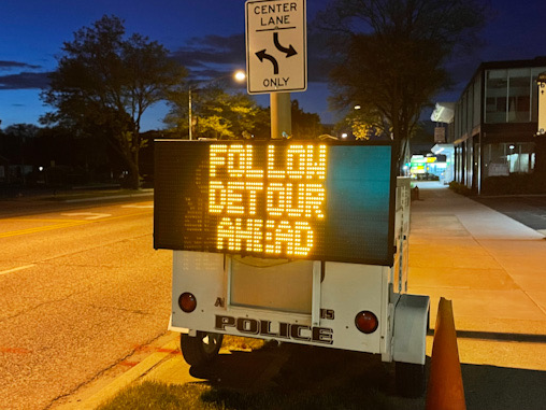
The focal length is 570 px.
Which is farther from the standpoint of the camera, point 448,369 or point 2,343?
point 2,343

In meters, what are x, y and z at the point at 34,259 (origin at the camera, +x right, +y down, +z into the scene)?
(-4.71, 1.08, 11.12)

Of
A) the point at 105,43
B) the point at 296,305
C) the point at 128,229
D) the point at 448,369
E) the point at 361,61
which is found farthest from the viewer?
the point at 105,43

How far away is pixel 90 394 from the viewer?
4.77m

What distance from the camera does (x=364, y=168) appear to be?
3785 millimetres

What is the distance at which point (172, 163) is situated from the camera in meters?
4.26

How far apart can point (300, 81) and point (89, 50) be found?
3877cm

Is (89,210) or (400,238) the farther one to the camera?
(89,210)

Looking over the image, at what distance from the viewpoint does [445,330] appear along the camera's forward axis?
4.16m

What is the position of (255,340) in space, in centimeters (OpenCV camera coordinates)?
(-19, 141, 595)

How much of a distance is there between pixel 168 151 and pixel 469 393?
309 centimetres

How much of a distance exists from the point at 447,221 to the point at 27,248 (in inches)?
529

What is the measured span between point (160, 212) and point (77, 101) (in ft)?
130

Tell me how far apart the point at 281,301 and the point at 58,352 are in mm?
2877

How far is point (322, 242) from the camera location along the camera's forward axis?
3.94m

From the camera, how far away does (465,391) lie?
15.5 feet

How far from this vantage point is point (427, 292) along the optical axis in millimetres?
8435

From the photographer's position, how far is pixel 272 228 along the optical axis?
4073 millimetres

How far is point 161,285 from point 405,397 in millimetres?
5423

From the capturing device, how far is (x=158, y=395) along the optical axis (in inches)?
169

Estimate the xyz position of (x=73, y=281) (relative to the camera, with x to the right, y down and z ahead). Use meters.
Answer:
(-3.28, 1.25, 9.26)

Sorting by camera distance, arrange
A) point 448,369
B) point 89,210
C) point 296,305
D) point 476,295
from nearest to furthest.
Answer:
point 448,369
point 296,305
point 476,295
point 89,210
